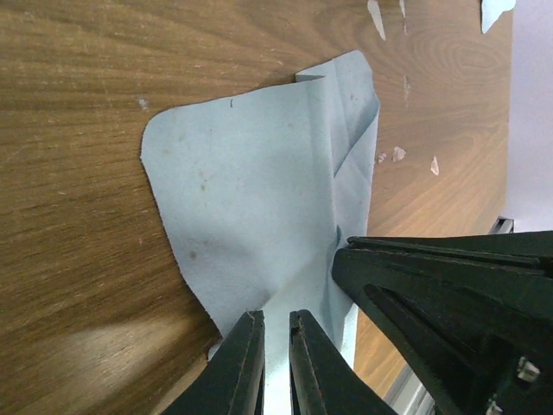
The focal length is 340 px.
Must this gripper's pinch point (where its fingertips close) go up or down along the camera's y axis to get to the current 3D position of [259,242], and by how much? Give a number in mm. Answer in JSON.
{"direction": "up", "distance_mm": 24}

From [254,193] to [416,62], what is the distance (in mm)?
154

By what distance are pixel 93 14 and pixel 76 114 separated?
21 millimetres

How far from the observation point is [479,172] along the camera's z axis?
0.36m

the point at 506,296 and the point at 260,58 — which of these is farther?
the point at 260,58

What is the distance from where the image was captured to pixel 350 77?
5.71 inches

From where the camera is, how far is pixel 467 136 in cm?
30.2

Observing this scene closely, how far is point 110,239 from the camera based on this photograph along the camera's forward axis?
0.246 feet

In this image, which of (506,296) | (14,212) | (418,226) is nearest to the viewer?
(14,212)

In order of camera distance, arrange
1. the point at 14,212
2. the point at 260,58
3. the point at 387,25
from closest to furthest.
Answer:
the point at 14,212
the point at 260,58
the point at 387,25

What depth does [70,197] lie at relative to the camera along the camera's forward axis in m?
0.07

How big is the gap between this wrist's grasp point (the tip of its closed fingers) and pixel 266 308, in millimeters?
19

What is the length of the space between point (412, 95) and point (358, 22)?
0.07m

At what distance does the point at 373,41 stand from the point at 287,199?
9.6 cm

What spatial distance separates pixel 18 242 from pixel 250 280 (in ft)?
0.20

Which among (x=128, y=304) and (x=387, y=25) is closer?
(x=128, y=304)

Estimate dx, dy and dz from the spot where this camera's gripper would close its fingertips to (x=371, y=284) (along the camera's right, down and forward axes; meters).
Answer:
(0.034, -0.008, 0.027)

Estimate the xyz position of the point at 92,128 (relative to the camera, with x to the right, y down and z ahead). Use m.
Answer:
(-0.038, -0.017, 0.070)

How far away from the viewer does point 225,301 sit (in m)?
0.10

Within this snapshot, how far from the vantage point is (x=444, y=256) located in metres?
0.11

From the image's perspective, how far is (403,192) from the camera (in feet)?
0.66

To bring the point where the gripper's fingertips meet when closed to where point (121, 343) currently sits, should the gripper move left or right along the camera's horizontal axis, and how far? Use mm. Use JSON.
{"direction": "left", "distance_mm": 37}

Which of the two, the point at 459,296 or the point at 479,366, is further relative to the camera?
the point at 479,366

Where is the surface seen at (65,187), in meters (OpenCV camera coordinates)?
(-0.042, -0.005, 0.068)

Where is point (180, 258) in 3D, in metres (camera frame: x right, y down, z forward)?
(-0.025, 0.013, 0.089)

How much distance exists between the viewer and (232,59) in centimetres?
9.7

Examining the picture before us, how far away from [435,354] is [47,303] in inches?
4.47
